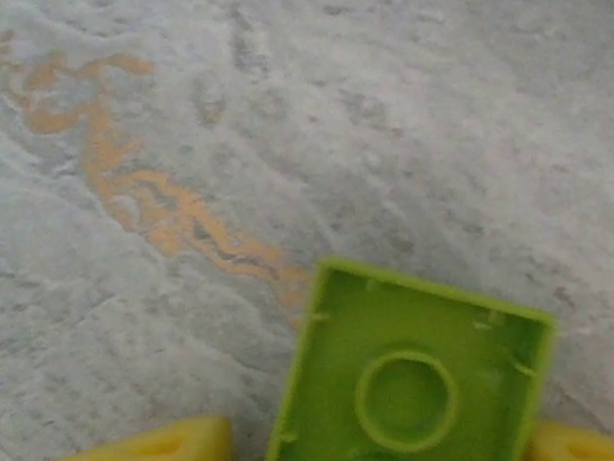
<question>What depth would a depth sensor at the camera report for point (121,267) (cm)? A rough figure will do.</question>
<answer>10</answer>
<question>Distance of point (354,378) relative to point (121,267) (cm)? A rough figure will do.</question>
<answer>4</answer>
<question>What is the distance between the camera and point (341,429) (cm)? A rough figure will do.</question>
<answer>9</answer>
<question>quick q: point (52,118) under 7.1 cm from the cam? Return a boolean.</question>
<answer>false</answer>
<question>From where this photo was taken, how far away is point (354,378) (cm)? A rough figure will do.</question>
<answer>9</answer>
